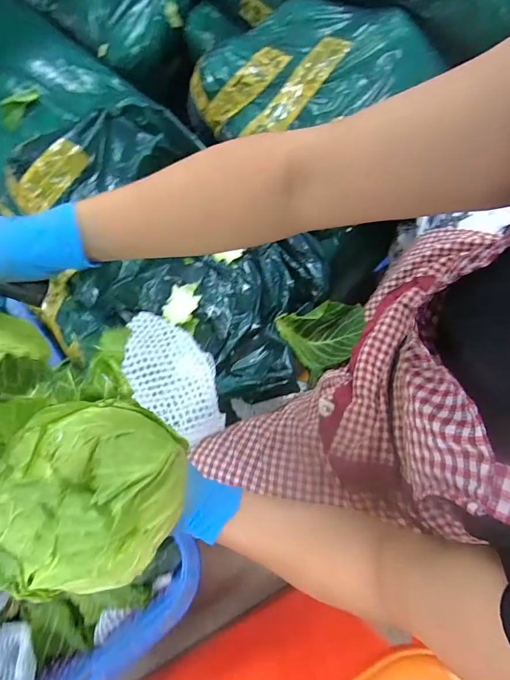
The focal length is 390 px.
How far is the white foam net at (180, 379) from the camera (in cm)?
57.6
